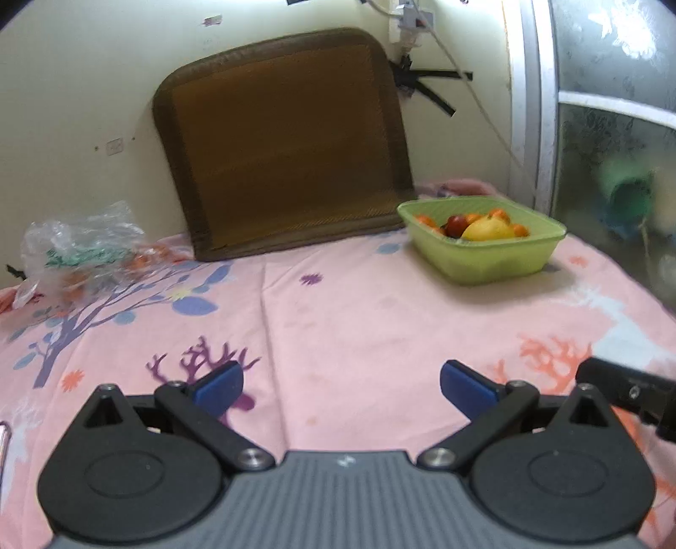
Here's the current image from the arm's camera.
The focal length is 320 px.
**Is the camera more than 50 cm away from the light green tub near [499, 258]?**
no

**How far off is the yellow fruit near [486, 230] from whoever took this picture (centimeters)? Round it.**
30 cm

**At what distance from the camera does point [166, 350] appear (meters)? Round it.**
0.25 m

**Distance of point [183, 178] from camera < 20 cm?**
no

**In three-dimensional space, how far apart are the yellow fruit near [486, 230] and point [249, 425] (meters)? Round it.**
0.28 m

